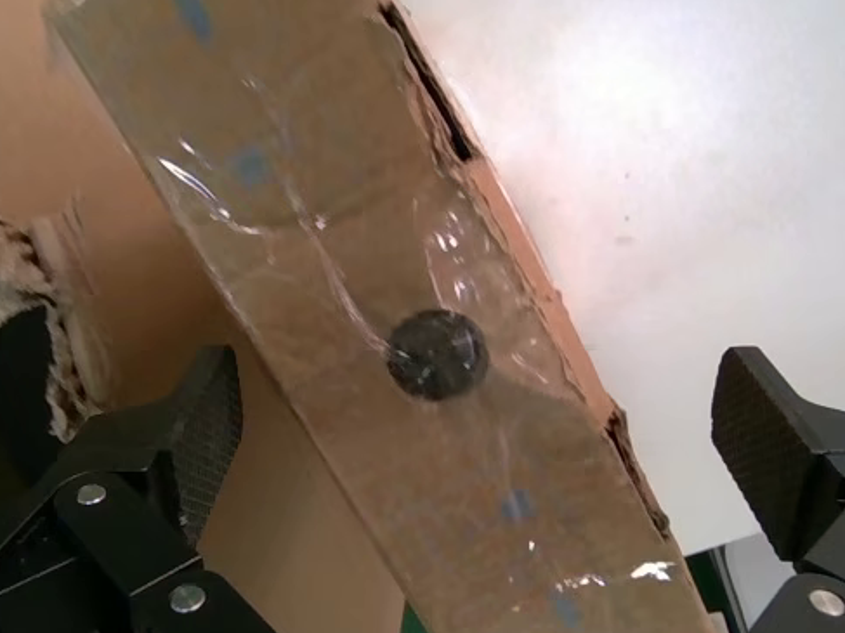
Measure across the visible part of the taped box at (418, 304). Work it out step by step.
True span ~ 5.5 cm
Endpoints: (284, 389), (527, 237)
Apparent span = sqrt((527 - 284)**2 + (389 - 237)**2) = 287 px
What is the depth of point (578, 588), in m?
0.156
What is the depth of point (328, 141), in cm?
13.1
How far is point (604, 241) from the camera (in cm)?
36.5
